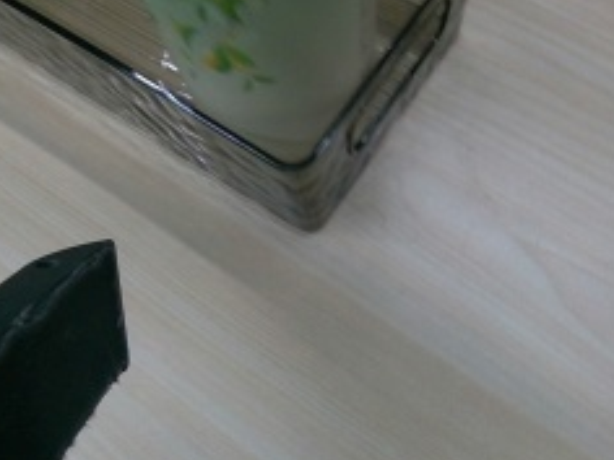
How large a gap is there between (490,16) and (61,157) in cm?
24.6

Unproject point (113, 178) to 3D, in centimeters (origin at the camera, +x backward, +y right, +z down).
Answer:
(-29.8, -9.9, -2.7)

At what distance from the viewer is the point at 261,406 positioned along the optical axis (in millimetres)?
253

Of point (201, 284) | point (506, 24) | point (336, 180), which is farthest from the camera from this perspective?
point (506, 24)

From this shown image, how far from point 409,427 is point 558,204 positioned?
13.0cm

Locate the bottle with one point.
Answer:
[245, 19]

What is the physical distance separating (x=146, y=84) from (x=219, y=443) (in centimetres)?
15.4

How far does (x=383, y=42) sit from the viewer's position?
1.022 ft

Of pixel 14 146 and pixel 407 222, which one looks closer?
pixel 407 222

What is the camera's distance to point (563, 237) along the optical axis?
0.265 m

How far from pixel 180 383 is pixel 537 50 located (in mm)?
252

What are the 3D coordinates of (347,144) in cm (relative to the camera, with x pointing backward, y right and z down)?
(-23.1, 1.7, -3.5)

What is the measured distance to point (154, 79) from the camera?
1.035 feet

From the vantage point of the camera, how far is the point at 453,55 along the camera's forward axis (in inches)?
11.97

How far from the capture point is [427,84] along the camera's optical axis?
30.0cm

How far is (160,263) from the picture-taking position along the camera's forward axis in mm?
279

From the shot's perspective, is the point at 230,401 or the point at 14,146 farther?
the point at 14,146

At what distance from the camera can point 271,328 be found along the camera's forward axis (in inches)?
10.39
